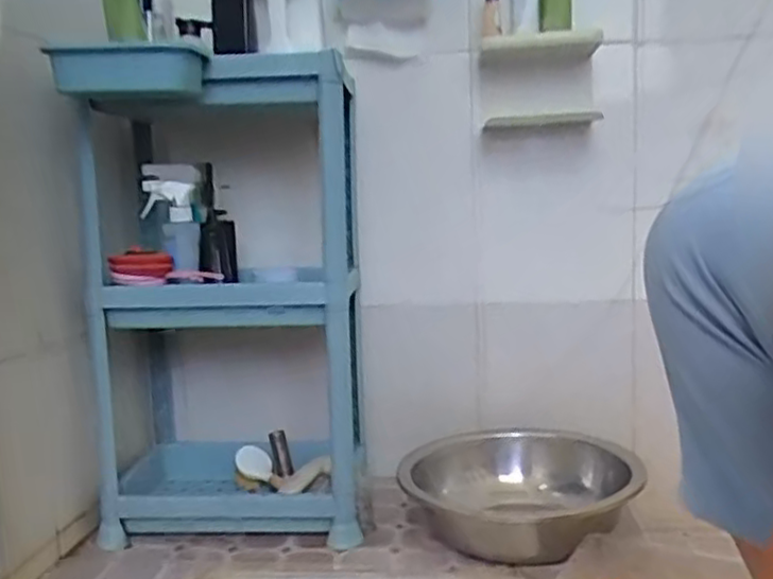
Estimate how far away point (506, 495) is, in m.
0.972
